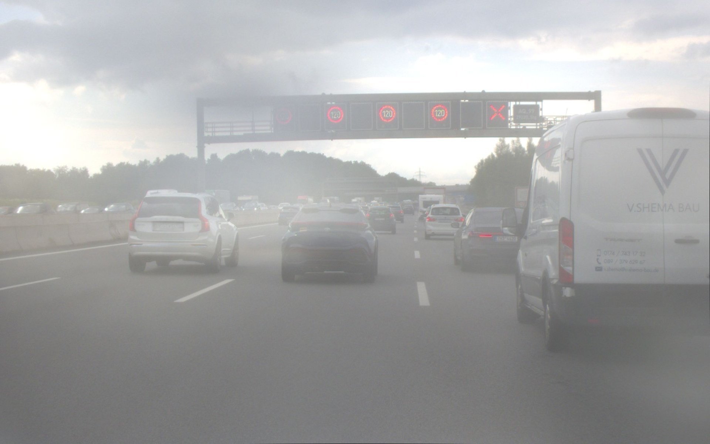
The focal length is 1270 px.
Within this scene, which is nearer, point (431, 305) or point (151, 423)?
point (151, 423)

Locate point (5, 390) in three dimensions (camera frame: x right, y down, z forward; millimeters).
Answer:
(-2832, 1402, 10341)

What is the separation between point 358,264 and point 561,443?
14714mm

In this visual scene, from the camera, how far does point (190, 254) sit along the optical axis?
83.7 feet

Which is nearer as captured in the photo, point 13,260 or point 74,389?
point 74,389

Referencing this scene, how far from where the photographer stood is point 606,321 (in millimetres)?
11406

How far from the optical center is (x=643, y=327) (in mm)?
11365

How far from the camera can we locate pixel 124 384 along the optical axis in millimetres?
10655

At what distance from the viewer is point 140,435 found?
8355mm

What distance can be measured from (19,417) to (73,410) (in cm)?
42

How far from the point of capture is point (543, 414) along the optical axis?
30.8 feet

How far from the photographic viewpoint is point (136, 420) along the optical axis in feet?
29.3

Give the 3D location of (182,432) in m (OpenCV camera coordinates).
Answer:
(-1.14, 1.43, 8.47)

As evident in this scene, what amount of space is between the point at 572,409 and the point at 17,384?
4.59 metres

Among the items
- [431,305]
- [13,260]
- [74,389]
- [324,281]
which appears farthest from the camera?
[13,260]

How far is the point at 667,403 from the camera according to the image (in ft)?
36.1

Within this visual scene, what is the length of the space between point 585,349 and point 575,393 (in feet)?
1.88

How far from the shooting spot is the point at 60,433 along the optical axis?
8.41 metres

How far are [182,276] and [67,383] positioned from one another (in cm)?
1480

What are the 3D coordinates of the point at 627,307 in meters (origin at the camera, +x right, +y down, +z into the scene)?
(2.47, 0.80, 11.39)

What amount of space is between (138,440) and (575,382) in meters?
4.49

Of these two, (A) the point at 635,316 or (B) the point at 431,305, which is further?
(B) the point at 431,305

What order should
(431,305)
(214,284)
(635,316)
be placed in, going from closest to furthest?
(635,316) → (431,305) → (214,284)
